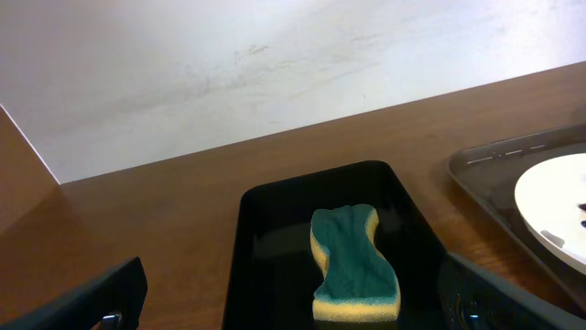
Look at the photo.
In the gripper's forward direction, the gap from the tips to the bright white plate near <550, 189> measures 20 centimeters.
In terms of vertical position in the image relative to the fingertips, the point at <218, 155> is further up.
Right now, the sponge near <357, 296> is 16 centimeters from the gripper tips.
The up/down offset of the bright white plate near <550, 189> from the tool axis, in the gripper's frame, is 9 centimeters down.
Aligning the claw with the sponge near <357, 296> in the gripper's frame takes 5 centimeters to the right and 12 centimeters down.
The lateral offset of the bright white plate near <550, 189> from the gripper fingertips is 27 centimeters to the right.
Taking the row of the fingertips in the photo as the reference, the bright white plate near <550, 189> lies above it.
